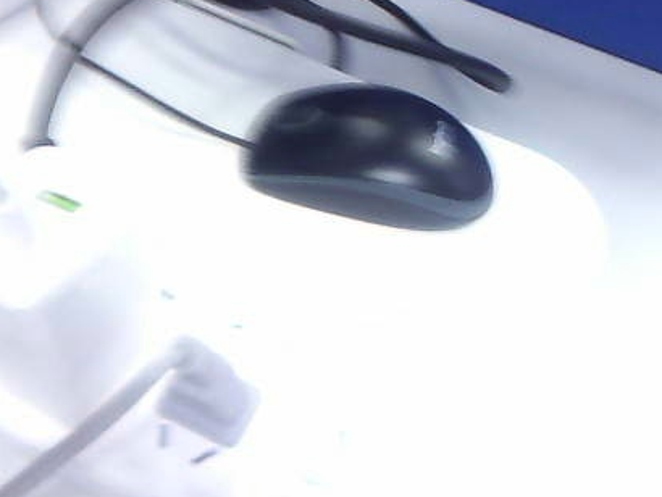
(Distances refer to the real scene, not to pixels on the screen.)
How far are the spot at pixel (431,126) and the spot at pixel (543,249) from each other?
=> 7.1 centimetres
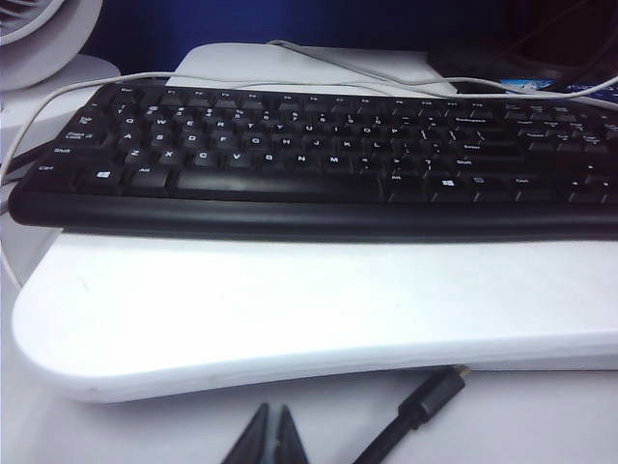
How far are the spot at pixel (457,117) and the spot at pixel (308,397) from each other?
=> 20.2 centimetres
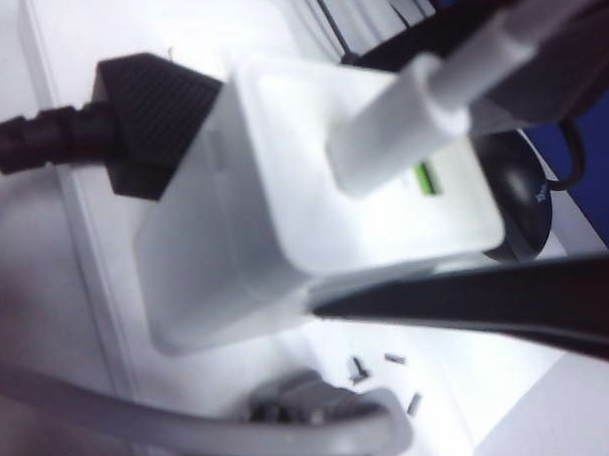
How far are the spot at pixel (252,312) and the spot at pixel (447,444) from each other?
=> 11.4 centimetres
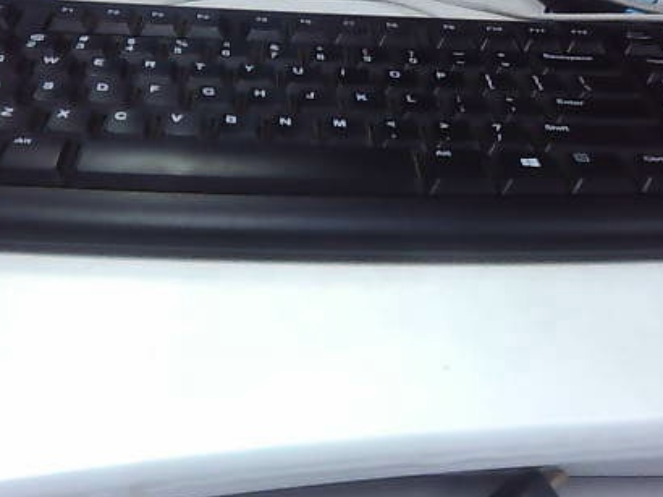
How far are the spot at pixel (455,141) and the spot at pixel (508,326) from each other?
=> 6.8 centimetres
